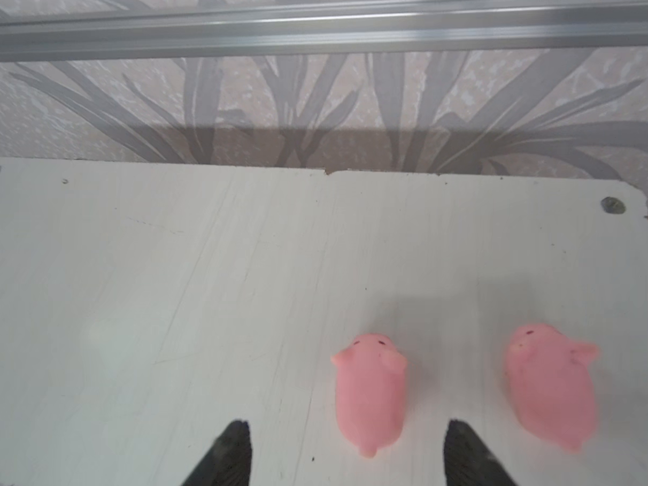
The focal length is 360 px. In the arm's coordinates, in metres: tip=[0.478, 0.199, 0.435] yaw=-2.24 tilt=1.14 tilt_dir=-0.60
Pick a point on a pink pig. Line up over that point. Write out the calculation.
Pink pig: at (372, 363)
Where the gripper would land: (365, 474)
Error right in the image: about 0.007 m
Error up in the image: about 0.035 m
Image right, in the arm's axes = (cos(yaw), sin(yaw)) = (cos(-2.24), sin(-2.24)) = (-0.620, -0.784)
Image up, in the arm's axes = (-sin(yaw), cos(yaw)) = (0.784, -0.620)
Move = error right * image right + error up * image up = 0.007 * (-0.620, -0.784) + 0.035 * (0.784, -0.620) = (0.023, -0.027) m
Target = tip + move = (0.478, 0.199) + (0.023, -0.027) = (0.501, 0.172) m
Distance to move = sqrt(0.023^2 + (-0.027)^2) = 0.035 m
Already lined up (within 0.02 m)? 0.035 >= 0.02, so no
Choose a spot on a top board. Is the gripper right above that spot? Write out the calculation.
Top board: at (104, 309)
Where the gripper would land: (365, 474)
Error right in the image: about -0.153 m
Error up in the image: about 0.082 m
Image right, in the arm's axes = (cos(yaw), sin(yaw)) = (cos(-2.24), sin(-2.24)) = (-0.620, -0.784)
Image up, in the arm's axes = (-sin(yaw), cos(yaw)) = (0.784, -0.620)
Move = error right * image right + error up * image up = -0.153 * (-0.620, -0.784) + 0.082 * (0.784, -0.620) = (0.159, 0.069) m
Target = tip + move = (0.478, 0.199) + (0.159, 0.069) = (0.637, 0.268) m
Distance to move = sqrt(0.159^2 + 0.069^2) = 0.173 m
Lined up (within 0.02 m)? 0.173 >= 0.02, so no
